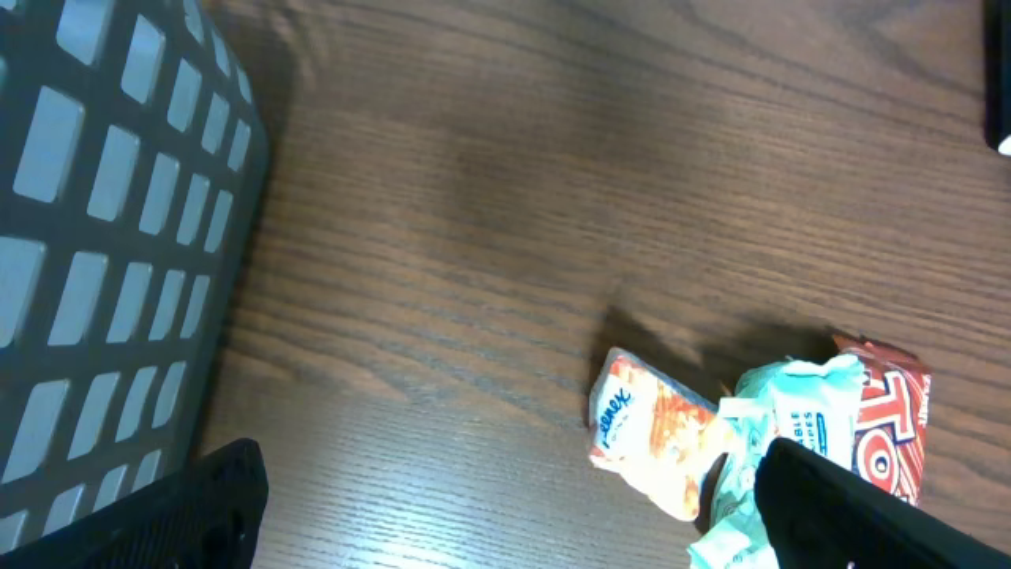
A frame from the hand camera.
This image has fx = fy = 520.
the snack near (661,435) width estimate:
5.7 cm
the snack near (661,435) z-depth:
21.6 cm
